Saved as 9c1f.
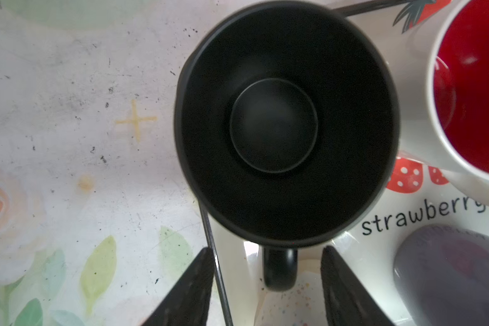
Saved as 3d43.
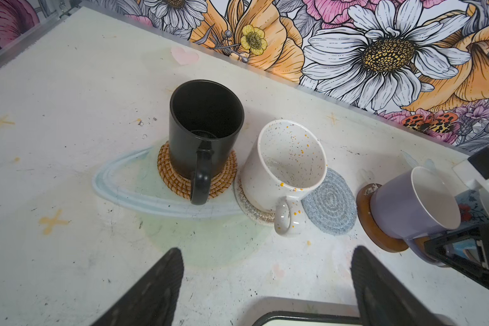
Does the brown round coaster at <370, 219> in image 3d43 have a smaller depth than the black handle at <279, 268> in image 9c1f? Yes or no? no
